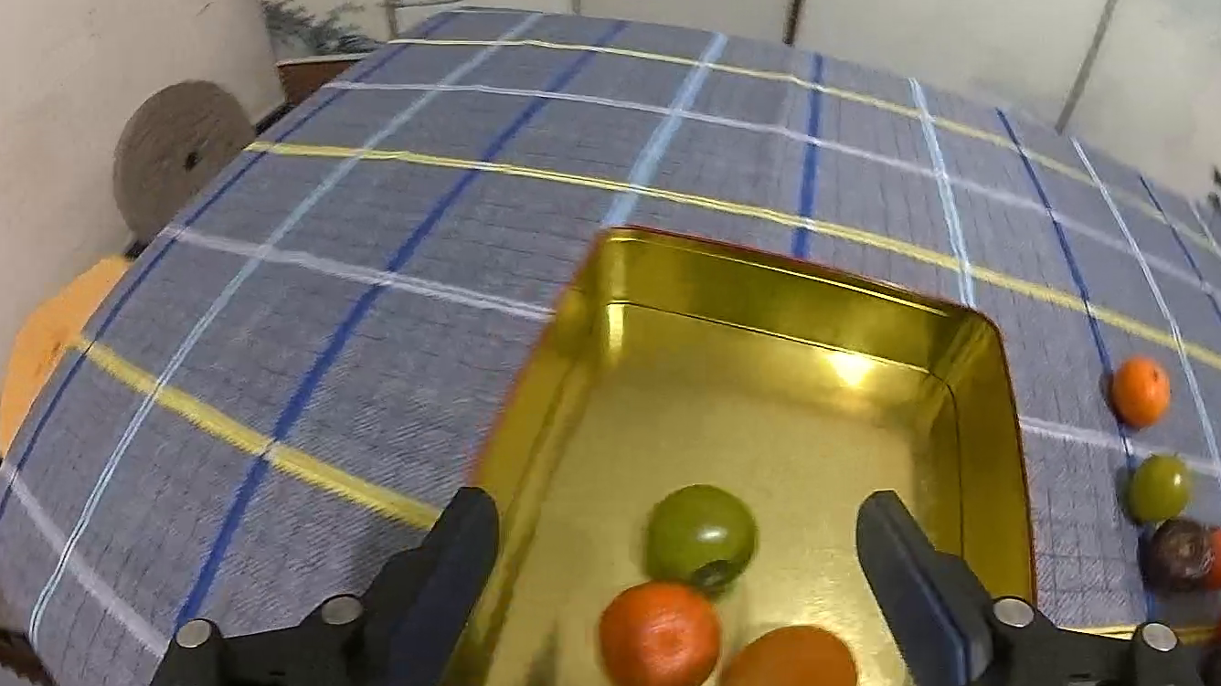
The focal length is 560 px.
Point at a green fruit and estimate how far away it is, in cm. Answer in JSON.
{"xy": [700, 528], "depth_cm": 16.5}
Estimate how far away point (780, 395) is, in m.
0.237
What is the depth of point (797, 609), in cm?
18.0
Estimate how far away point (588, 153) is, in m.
0.348
